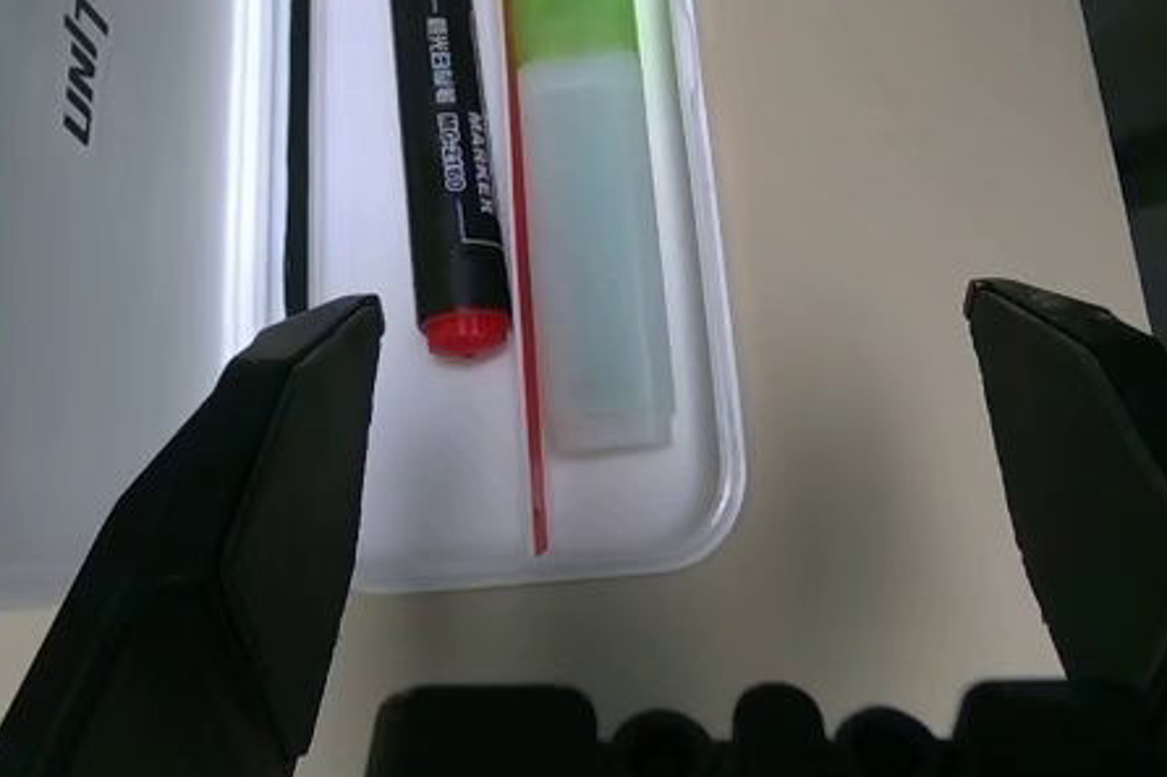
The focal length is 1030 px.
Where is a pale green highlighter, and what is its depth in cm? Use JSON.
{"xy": [603, 179], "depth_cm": 20.3}
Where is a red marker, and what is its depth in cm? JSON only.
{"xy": [446, 126], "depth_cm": 20.5}
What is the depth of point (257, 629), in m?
0.08
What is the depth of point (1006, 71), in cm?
20.5
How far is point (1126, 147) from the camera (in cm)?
39.1
